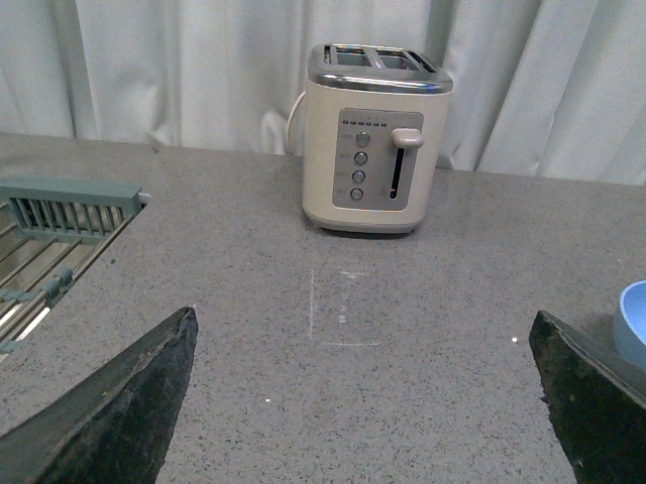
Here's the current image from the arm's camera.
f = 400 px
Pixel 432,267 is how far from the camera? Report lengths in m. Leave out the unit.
0.457

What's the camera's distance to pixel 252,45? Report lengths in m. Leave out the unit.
0.623

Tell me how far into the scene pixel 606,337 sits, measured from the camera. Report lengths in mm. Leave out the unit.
376

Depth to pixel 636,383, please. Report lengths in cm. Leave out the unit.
7.1

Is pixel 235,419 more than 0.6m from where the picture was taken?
No.

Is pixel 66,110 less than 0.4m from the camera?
No.

